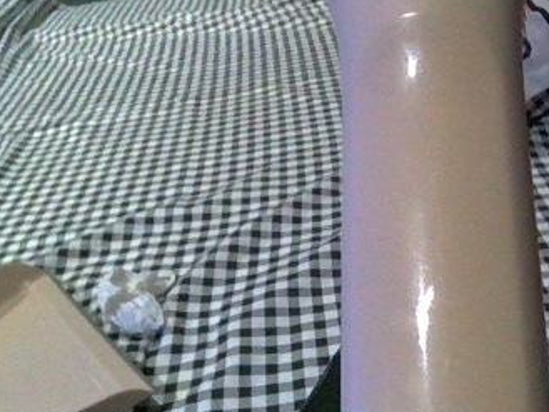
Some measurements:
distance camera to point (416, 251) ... 7 cm.
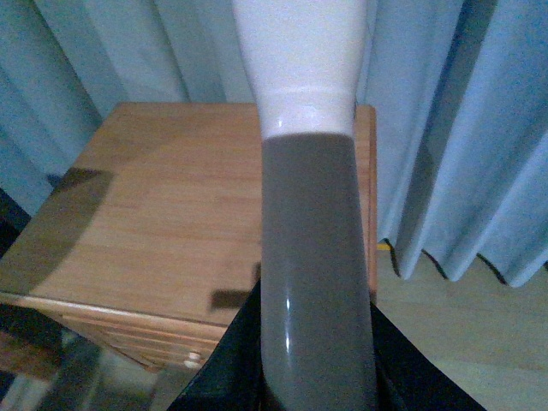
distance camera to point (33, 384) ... 82 cm.
